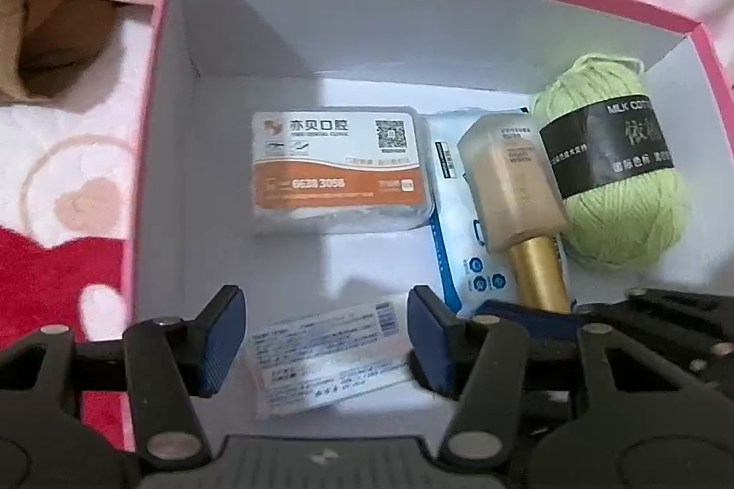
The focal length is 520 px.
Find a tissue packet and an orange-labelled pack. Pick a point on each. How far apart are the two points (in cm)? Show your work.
Tissue packet: pixel (325, 364), depth ≈ 21.7 cm
Orange-labelled pack: pixel (336, 182), depth ≈ 23.6 cm
Offset in the image plane ≈ 8.0 cm
Depth offset = 23.6 - 21.7 = 1.9 cm
Straight-line distance = √(offset in the image plane² + depth offset²) = √(8.0² + 1.9²) = 8.2 cm
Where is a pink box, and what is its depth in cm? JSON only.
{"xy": [145, 166], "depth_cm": 15.5}
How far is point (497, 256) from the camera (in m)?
0.247
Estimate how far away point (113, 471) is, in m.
0.051
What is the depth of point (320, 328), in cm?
22.2
